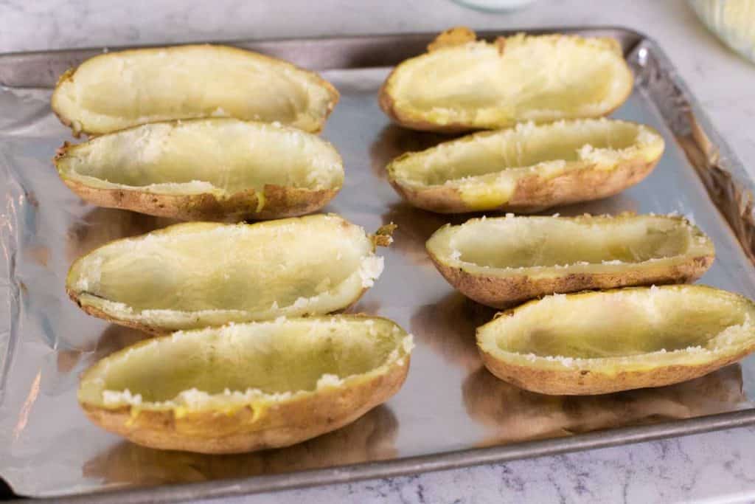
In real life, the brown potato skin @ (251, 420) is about 116 mm long.
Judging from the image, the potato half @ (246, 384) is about 127 mm long.
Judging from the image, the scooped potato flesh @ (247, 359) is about 131 mm long.
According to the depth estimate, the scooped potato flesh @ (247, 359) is 528 mm from the camera.
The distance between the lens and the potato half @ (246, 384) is 524 mm.
